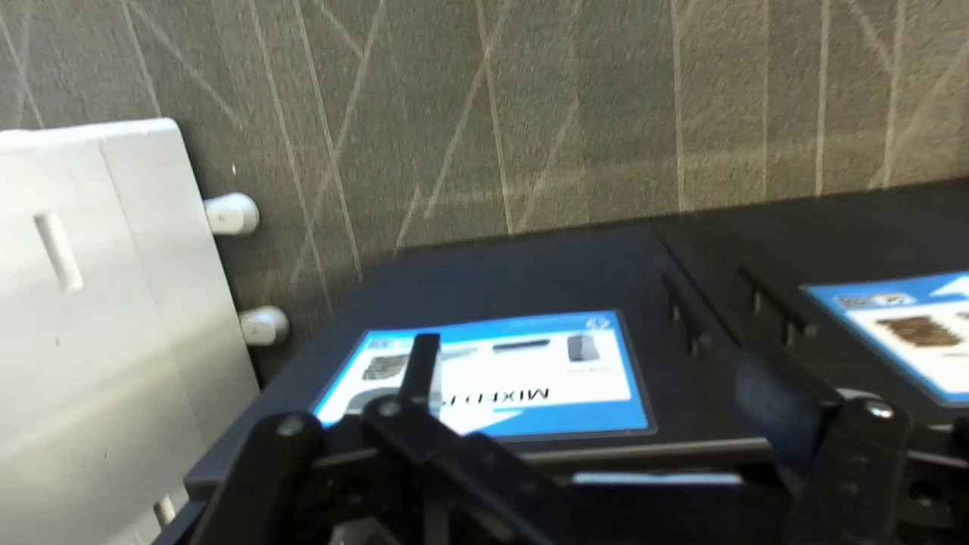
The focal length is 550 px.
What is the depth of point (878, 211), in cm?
81.1
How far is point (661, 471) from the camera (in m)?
0.385
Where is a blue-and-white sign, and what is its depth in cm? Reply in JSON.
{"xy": [531, 409], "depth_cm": 44.4}
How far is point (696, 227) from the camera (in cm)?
87.3
